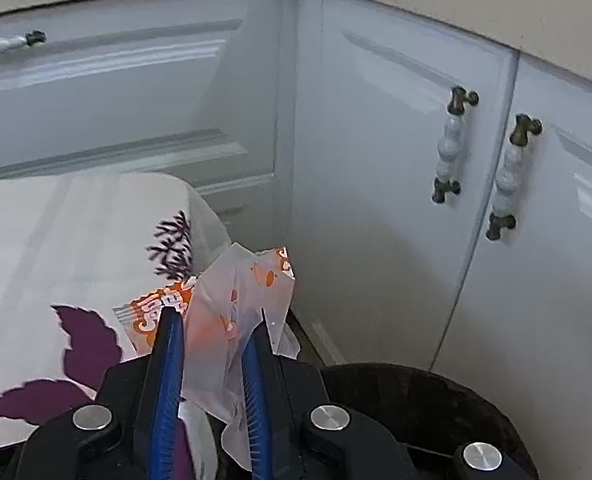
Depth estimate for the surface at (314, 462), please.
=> approximately 3.0 inches
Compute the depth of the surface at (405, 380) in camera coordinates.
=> approximately 18.2 inches
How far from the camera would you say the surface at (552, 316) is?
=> approximately 15.7 inches
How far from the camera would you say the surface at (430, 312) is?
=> approximately 22.4 inches
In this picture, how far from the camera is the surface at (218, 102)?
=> approximately 27.7 inches
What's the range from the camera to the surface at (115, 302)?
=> approximately 10.5 inches
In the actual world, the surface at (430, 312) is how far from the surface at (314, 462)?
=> approximately 20.5 inches
